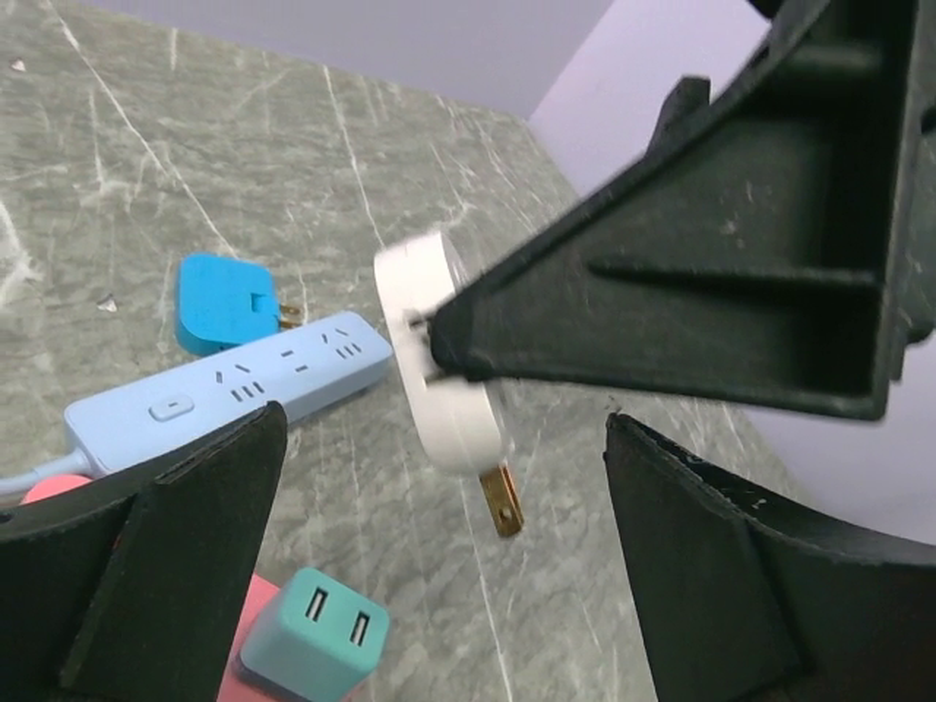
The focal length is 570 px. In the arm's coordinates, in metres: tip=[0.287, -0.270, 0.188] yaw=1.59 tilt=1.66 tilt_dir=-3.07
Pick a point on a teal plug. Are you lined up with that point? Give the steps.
Teal plug: at (312, 636)
Going straight down, the gripper lands at: (443, 422)
Error right in the picture ~ 0.008 m (measured in the arm's xy plane; from this camera angle, the point appears left of the landing spot)
Error up in the picture ~ -0.024 m
Picture right, in the arm's axes = (cos(yaw), sin(yaw)) = (cos(1.59), sin(1.59)) = (-0.019, 1.000)
Picture up, in the arm's axes = (-sin(yaw), cos(yaw)) = (-1.000, -0.019)
Move = error right * picture right + error up * picture up = 0.008 * (-0.019, 1.000) + (-0.024) * (-1.000, -0.019) = (0.024, 0.008) m
Goal = tip + move = (0.287, -0.270) + (0.024, 0.008) = (0.311, -0.262) m
Distance to move = sqrt(0.024**2 + 0.008**2) = 0.025 m
Lined up (within 0.02 m)? 0.025 >= 0.02, so no
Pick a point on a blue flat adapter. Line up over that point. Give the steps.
Blue flat adapter: at (220, 303)
Going straight down, the gripper lands at: (443, 422)
Error right in the picture ~ -0.066 m
Error up in the picture ~ 0.158 m
Picture right, in the arm's axes = (cos(yaw), sin(yaw)) = (cos(1.59), sin(1.59)) = (-0.019, 1.000)
Picture up, in the arm's axes = (-sin(yaw), cos(yaw)) = (-1.000, -0.019)
Move = error right * picture right + error up * picture up = -0.066 * (-0.019, 1.000) + 0.158 * (-1.000, -0.019) = (-0.157, -0.069) m
Goal = tip + move = (0.287, -0.270) + (-0.157, -0.069) = (0.130, -0.339) m
Distance to move = sqrt((-0.157)**2 + (-0.069)**2) = 0.171 m
Lined up before moving (within 0.02 m)? 0.171 >= 0.02, so no
